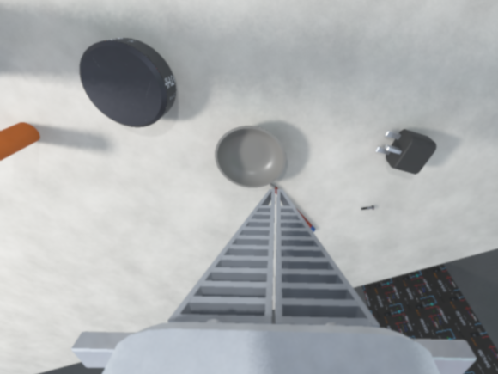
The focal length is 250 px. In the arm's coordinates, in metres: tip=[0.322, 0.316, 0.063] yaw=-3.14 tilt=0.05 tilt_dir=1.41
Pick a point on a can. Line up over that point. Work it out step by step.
Can: pixel (127, 81)
Where the gripper would land: (278, 112)
Error right in the image ≈ -0.149 m
Error up in the image ≈ 0.041 m
Image right, in the arm's axes = (cos(yaw), sin(yaw)) = (cos(-3.14), sin(-3.14)) = (-1.000, -0.002)
Image up, in the arm's axes = (-sin(yaw), cos(yaw)) = (0.002, -1.000)
Move = error right * image right + error up * image up = -0.149 * (-1.000, -0.002) + 0.041 * (0.002, -1.000) = (0.149, -0.041) m
Goal = tip + move = (0.322, 0.316) + (0.149, -0.041) = (0.471, 0.275) m
Length of the move = sqrt(0.149^2 + (-0.041)^2) = 0.155 m
Lined up already (within 0.02 m)? 0.155 >= 0.02, so no
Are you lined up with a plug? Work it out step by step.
Plug: pixel (408, 150)
Where the gripper would land: (278, 112)
Error right in the image ≈ 0.148 m
Error up in the image ≈ -0.029 m
Image right, in the arm's axes = (cos(yaw), sin(yaw)) = (cos(-3.14), sin(-3.14)) = (-1.000, -0.002)
Image up, in the arm's axes = (-sin(yaw), cos(yaw)) = (0.002, -1.000)
Move = error right * image right + error up * image up = 0.148 * (-1.000, -0.002) + (-0.029) * (0.002, -1.000) = (-0.148, 0.029) m
Goal = tip + move = (0.322, 0.316) + (-0.148, 0.029) = (0.174, 0.345) m
Length of the move = sqrt((-0.148)^2 + 0.029^2) = 0.151 m
Lined up (within 0.02 m)? 0.151 >= 0.02, so no
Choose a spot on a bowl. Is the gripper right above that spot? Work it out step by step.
Bowl: pixel (250, 156)
Where the gripper would land: (278, 112)
Error right in the image ≈ -0.036 m
Error up in the image ≈ -0.058 m
Image right, in the arm's axes = (cos(yaw), sin(yaw)) = (cos(-3.14), sin(-3.14)) = (-1.000, -0.002)
Image up, in the arm's axes = (-sin(yaw), cos(yaw)) = (0.002, -1.000)
Move = error right * image right + error up * image up = -0.036 * (-1.000, -0.002) + (-0.058) * (0.002, -1.000) = (0.036, 0.058) m
Goal = tip + move = (0.322, 0.316) + (0.036, 0.058) = (0.358, 0.374) m
Length of the move = sqrt(0.036^2 + 0.058^2) = 0.068 m
Lined up (within 0.02 m)? 0.068 >= 0.02, so no
